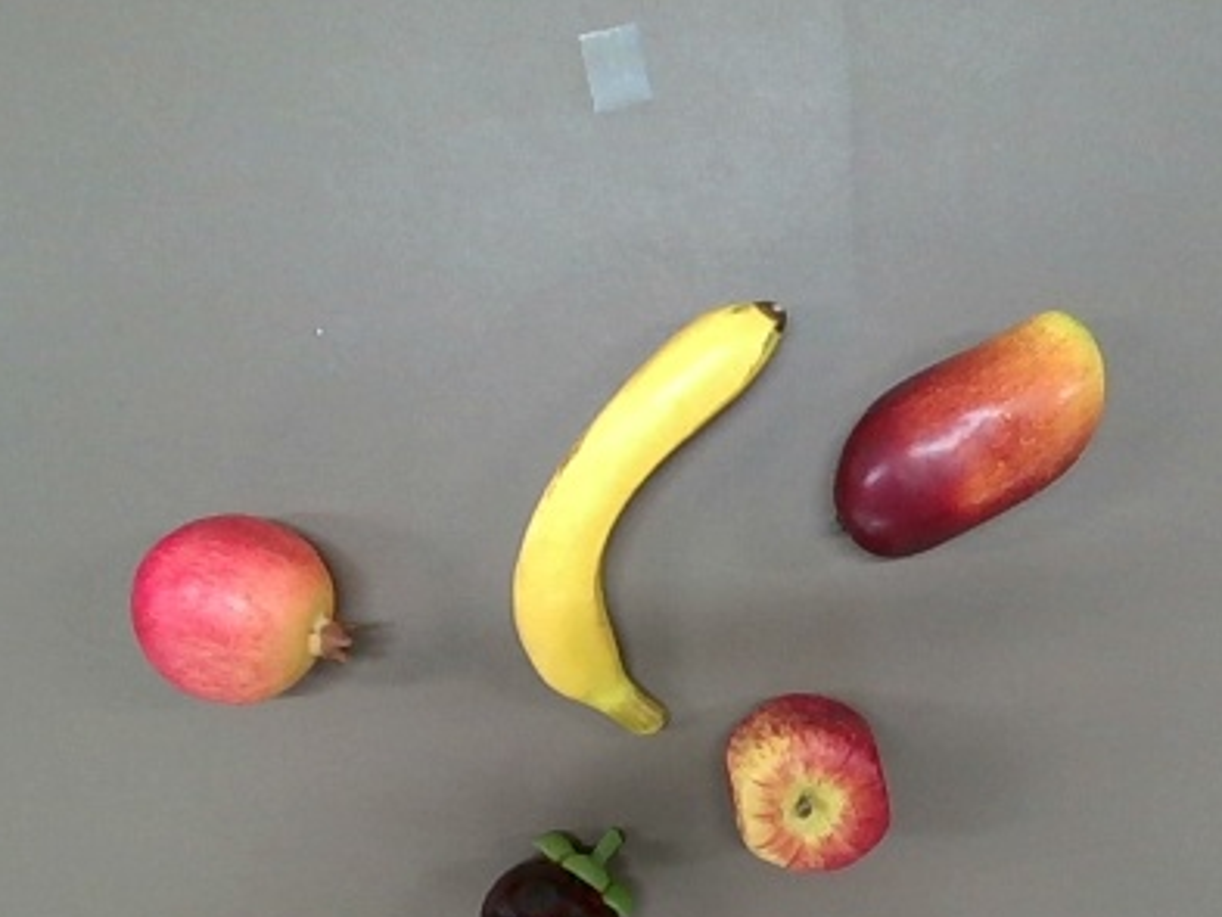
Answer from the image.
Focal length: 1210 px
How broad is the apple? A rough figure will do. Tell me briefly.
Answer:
Best guess: 6 centimeters.
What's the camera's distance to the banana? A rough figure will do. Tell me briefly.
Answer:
It's about 48 centimeters away.
